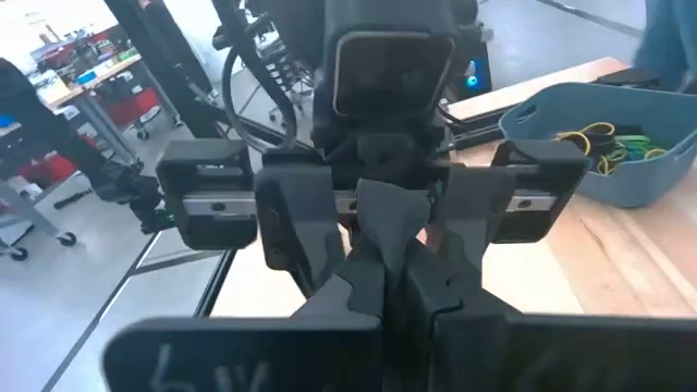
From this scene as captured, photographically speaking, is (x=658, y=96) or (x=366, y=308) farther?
(x=658, y=96)

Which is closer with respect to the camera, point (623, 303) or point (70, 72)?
point (623, 303)

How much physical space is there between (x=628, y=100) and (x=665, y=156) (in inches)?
5.75

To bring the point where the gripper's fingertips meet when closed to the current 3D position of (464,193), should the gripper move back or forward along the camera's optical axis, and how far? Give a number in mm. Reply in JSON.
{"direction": "forward", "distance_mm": 30}

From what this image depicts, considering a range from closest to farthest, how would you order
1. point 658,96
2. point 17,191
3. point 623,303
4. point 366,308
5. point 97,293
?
point 366,308 → point 623,303 → point 658,96 → point 97,293 → point 17,191

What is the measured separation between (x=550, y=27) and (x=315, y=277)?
372.1 centimetres

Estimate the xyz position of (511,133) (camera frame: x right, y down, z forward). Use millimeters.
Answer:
(240, -90, 515)

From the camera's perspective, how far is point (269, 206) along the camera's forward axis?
5.47 inches

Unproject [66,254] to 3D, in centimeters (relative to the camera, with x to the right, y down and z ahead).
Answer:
(-236.8, 50.3, 296.6)

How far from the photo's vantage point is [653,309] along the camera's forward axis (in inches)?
12.51

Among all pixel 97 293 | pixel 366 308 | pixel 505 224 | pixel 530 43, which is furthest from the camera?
pixel 530 43

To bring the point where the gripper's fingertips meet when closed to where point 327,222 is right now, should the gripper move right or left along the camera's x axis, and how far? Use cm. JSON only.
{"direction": "left", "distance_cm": 1.8}

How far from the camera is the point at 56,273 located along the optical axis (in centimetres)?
274.1

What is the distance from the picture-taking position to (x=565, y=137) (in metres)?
0.482

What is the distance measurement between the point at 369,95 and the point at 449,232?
0.213ft

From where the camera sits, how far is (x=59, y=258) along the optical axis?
2.939 metres

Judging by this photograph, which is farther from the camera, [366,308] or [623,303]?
[623,303]

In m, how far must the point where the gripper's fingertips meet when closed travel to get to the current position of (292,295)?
0.414

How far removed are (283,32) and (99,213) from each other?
4040 millimetres

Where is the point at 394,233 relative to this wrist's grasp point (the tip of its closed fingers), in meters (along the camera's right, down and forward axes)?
(0.002, -0.008, -0.013)

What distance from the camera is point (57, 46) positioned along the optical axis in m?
3.342

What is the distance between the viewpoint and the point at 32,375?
187.7cm

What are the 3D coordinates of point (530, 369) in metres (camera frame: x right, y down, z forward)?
(0.019, 0.018, 0.036)

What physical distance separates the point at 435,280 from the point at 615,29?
11.197ft

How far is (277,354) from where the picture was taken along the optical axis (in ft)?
0.114

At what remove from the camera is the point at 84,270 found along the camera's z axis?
8.601 feet

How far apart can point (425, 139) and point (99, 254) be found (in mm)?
3282
